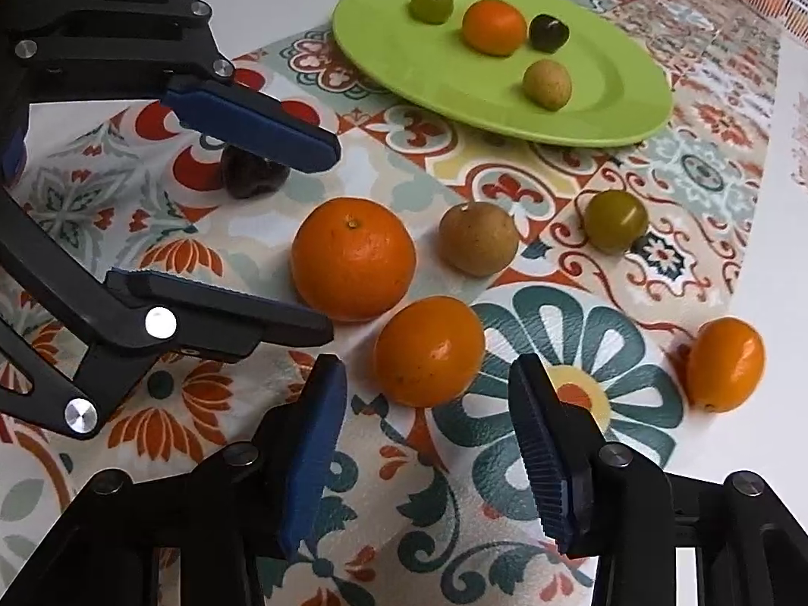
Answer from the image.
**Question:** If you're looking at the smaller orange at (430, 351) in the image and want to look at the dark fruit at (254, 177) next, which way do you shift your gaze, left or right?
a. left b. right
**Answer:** a

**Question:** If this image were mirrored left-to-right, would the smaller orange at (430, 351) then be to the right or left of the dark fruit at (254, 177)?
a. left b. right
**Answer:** a

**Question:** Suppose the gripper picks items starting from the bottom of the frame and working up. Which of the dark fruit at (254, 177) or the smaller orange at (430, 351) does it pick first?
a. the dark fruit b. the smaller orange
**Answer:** b

